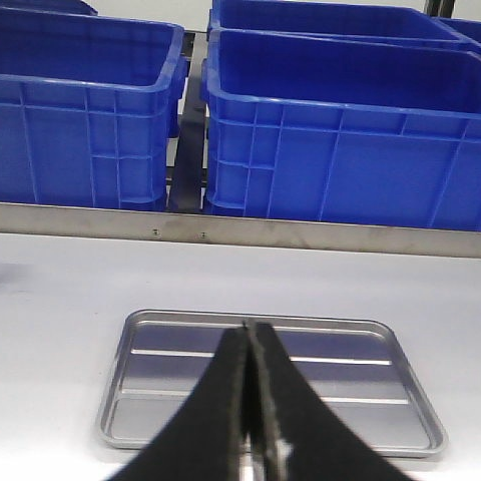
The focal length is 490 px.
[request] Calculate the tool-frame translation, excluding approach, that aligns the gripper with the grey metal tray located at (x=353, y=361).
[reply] right by 0.090 m, down by 0.178 m
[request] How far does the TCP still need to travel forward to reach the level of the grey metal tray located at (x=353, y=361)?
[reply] 0.252 m
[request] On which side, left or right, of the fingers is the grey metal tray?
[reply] right
